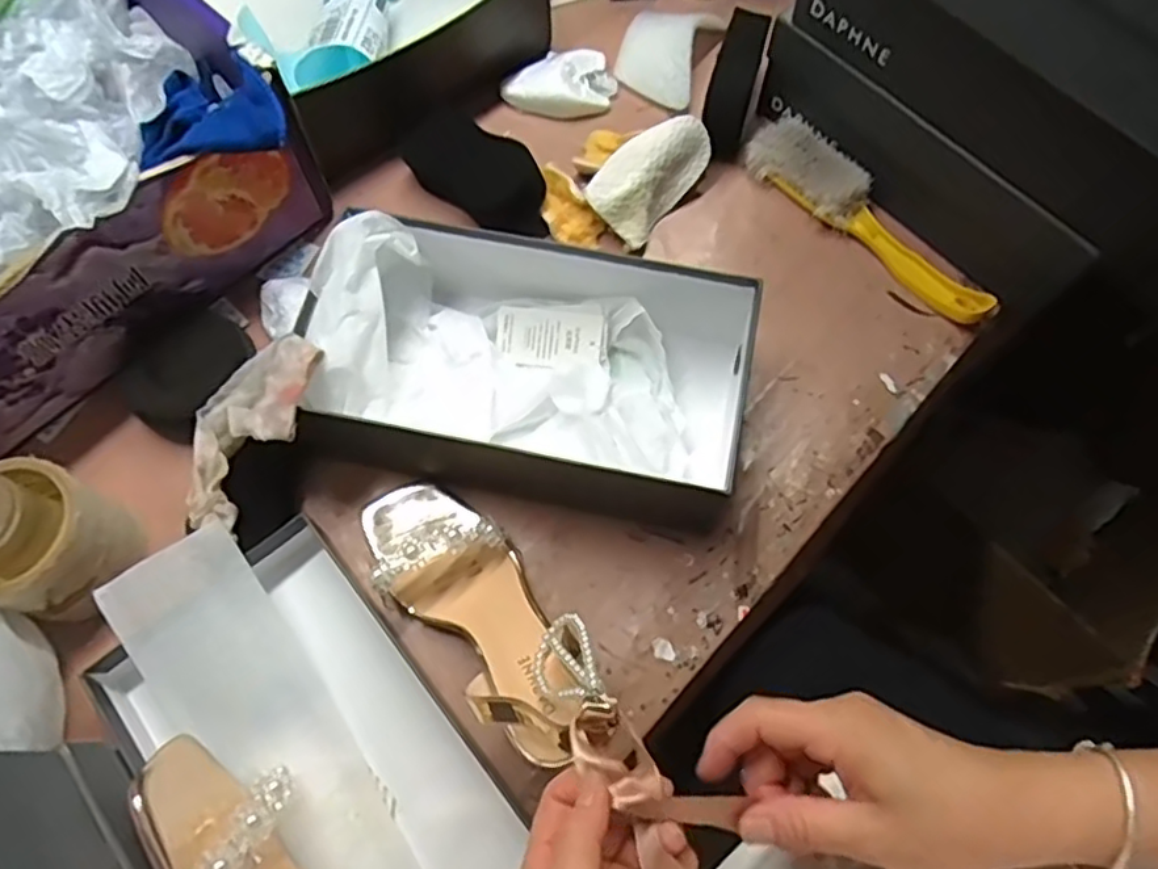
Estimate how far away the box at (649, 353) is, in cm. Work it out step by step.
Endpoints: (293, 330), (743, 411)
Actual size ≈ 32.0 cm
Apparent size = √((743 - 293)² + (411 - 330)²) = 457 px
Focal length ≈ 770 px
Distance from the camera = focal length · actual size / apparent size = 770 · 32.0 / 457 = 53.9 cm
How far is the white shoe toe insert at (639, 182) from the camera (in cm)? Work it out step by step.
Endpoints: (697, 118), (607, 225)
Actual size ≈ 11.3 cm
Apparent size = √((697 - 607)² + (225 - 118)²) = 140 px
Distance from the camera = focal length · actual size / apparent size = 770 · 11.3 / 140 = 62.1 cm
